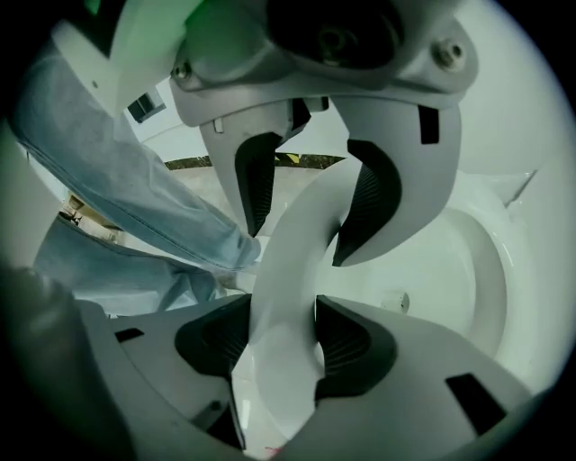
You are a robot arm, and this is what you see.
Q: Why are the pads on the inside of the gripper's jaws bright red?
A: The pads on the inside of the jaws are black, not bright red.
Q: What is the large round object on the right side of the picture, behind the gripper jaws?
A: It is a smooth white basin that looks like a sink or a toilet bowl.
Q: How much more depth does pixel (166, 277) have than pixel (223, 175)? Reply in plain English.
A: Looks like 0.172 metres.
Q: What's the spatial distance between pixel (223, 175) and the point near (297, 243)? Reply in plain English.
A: It's about 0.064 metres.
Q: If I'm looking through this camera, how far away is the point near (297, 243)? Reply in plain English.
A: It's about 0.095 metres away.
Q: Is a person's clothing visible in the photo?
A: Yes, blue trouser legs.
